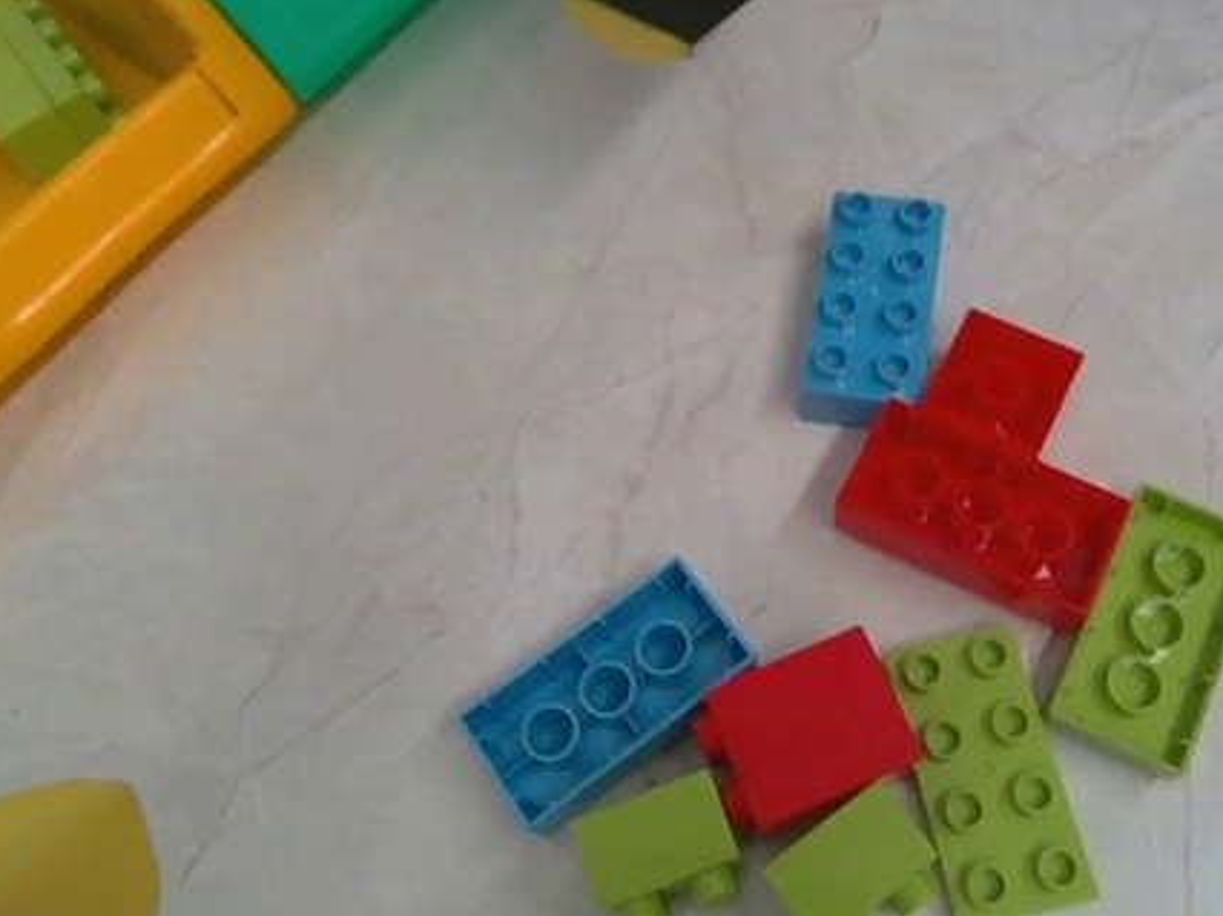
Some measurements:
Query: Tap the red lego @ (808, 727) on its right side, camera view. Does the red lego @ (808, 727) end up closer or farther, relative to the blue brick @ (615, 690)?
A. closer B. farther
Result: A
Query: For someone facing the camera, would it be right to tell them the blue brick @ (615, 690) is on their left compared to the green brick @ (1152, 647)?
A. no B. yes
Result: A
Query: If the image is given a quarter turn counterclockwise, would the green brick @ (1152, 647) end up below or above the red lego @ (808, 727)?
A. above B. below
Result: A
